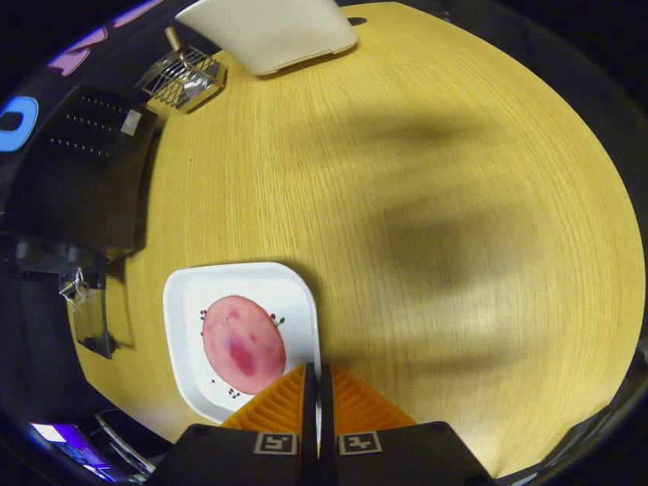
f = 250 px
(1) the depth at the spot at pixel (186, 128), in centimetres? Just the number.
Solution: 24.9
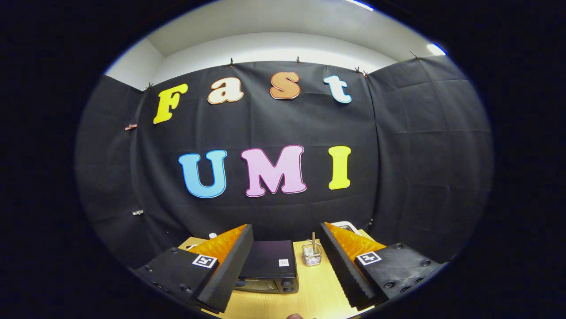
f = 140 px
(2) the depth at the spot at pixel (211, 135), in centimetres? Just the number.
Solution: 80.0
